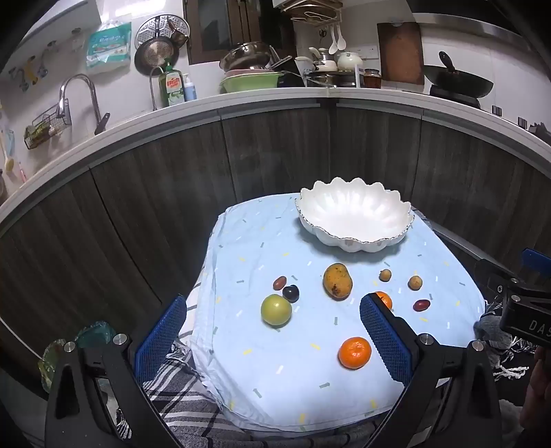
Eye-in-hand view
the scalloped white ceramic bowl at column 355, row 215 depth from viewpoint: 53.2cm
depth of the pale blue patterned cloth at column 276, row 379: 23.9cm
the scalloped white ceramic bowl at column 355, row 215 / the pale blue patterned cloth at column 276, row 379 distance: 43.8cm
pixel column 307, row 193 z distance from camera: 54.2cm
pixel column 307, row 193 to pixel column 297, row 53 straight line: 125.4cm
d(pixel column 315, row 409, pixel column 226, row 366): 14.0cm
